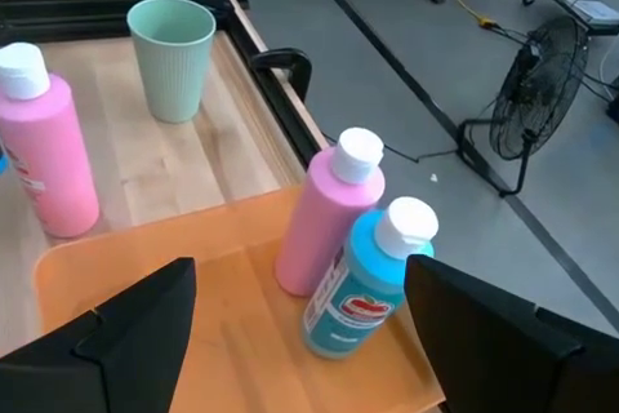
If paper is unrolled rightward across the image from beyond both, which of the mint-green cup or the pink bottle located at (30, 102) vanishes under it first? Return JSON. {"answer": "the pink bottle"}
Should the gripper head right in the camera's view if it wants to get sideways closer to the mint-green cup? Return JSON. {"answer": "no"}
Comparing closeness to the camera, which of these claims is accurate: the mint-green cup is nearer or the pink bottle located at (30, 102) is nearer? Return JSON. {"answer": "the pink bottle is nearer"}
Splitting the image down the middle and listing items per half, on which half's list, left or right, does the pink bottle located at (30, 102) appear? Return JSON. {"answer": "left"}
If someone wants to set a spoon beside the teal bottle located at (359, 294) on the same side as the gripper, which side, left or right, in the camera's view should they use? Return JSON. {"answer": "left"}
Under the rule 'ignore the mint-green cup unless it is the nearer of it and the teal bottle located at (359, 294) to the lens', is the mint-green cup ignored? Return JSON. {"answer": "yes"}
